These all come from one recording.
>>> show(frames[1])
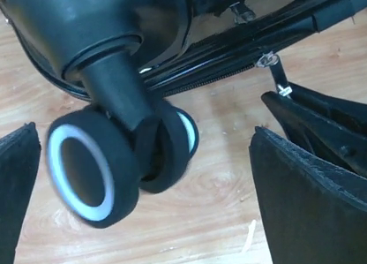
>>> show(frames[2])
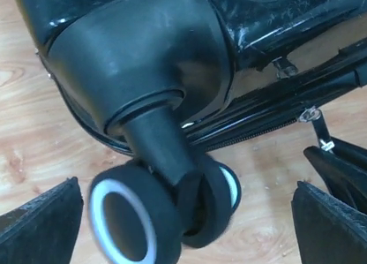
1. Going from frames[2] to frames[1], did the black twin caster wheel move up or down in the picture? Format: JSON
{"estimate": "up"}
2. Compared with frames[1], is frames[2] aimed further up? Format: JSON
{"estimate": "yes"}
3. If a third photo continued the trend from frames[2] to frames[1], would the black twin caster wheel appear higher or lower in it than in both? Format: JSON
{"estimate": "higher"}
